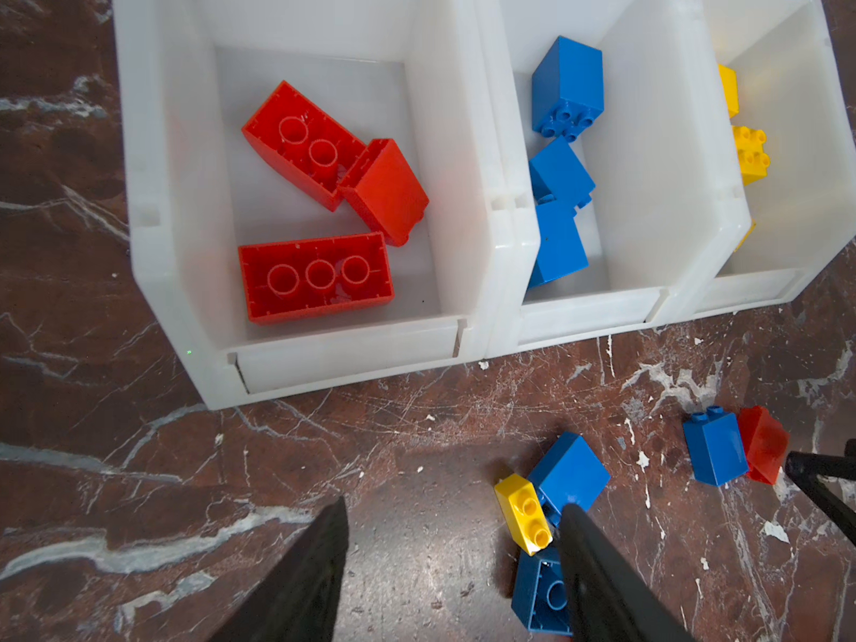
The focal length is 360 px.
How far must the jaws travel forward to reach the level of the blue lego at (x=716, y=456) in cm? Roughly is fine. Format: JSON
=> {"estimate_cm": 11}
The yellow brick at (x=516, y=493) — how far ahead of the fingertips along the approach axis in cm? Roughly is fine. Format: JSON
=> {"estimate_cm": 7}
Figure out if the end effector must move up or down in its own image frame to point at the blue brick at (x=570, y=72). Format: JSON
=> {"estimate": "up"}
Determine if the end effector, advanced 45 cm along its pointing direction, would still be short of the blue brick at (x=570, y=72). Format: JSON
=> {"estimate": false}
